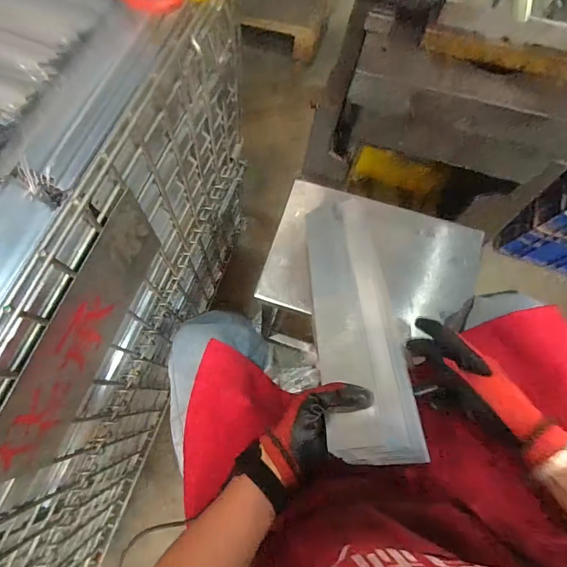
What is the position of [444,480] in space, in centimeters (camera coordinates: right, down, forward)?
(17.7, 22.1, 43.6)

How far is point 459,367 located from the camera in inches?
16.43

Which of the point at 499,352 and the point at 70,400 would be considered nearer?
the point at 70,400

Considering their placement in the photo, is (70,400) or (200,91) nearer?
(70,400)

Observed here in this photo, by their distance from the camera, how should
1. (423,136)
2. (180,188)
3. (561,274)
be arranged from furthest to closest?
(561,274), (423,136), (180,188)

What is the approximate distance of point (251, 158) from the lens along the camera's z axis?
4.392ft

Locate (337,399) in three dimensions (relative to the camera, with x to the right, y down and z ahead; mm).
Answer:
(52, 120, 387)

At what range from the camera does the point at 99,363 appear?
0.436m

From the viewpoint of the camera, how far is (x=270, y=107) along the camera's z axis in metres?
1.317

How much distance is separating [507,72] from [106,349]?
2.161ft

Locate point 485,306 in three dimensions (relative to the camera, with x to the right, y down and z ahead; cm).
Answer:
(30.6, 3.5, 59.9)

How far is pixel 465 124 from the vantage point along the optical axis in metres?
0.587

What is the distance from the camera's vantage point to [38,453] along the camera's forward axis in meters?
0.375

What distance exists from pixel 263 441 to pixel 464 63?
568mm

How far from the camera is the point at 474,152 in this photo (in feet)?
2.216

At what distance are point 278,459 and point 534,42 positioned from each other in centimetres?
62.3

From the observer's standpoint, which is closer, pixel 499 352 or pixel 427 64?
pixel 499 352

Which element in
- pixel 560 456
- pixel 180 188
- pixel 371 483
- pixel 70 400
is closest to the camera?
pixel 560 456

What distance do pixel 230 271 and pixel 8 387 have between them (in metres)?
0.969

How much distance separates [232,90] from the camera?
1.891ft

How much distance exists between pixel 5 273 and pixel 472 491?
534 millimetres

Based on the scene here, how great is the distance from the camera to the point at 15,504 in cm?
37.5

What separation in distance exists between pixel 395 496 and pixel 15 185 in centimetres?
51.5
